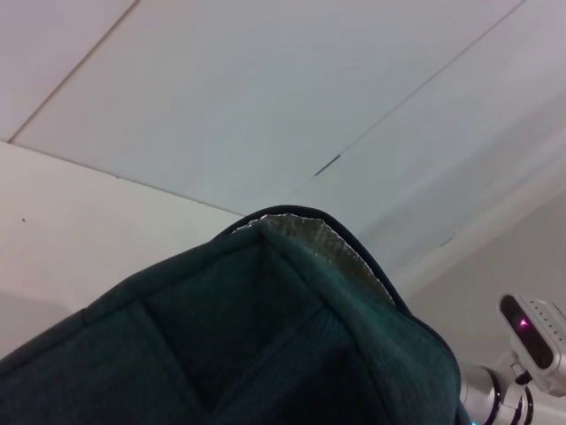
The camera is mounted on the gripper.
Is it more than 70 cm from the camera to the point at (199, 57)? No
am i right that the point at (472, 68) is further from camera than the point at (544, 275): No
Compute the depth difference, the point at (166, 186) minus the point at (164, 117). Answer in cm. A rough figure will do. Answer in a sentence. The depth gap between the point at (164, 117) and the farther point at (166, 186) is 9 cm.
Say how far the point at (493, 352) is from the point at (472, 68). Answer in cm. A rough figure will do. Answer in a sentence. The distance from the point at (493, 352) to the point at (472, 68) is 103 cm.
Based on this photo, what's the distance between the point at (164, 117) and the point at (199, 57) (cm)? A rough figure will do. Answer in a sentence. The distance separating the point at (164, 117) and the point at (199, 57) is roughly 7 cm.
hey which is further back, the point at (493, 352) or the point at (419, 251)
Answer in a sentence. Of the point at (493, 352) and the point at (419, 251), the camera is farther from the point at (493, 352).
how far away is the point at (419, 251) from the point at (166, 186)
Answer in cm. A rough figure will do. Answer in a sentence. The distance from the point at (166, 186) to the point at (419, 251) is 82 cm.
